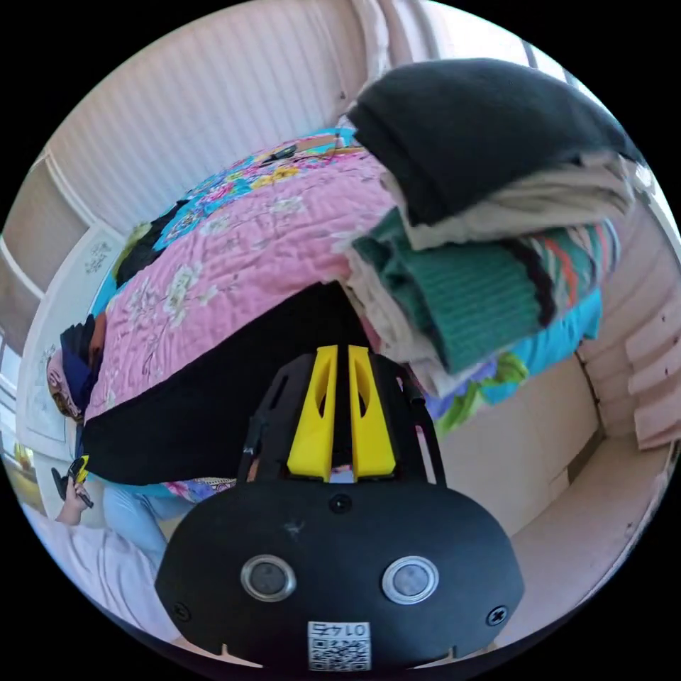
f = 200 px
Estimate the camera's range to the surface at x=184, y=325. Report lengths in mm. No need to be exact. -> approximately 320mm
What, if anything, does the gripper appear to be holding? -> Nothing clearly visible
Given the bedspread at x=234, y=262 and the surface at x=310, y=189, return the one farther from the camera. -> the surface at x=310, y=189
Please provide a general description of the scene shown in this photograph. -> The fisheye view shows a bed with a pink floral cover, on which a black piece of fabric is spread out. A stack of folded fabric items in black, beige, green and other colours stands on the right, and pale curtains hang in the background. A black device with yellow jaws is in the foreground, and part of a person is visible at the lower left.
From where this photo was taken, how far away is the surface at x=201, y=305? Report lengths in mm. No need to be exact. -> approximately 327mm
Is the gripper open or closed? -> The gripper is closed or very nearly closed.
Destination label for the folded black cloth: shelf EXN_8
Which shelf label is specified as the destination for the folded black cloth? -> Shelf EXN_8
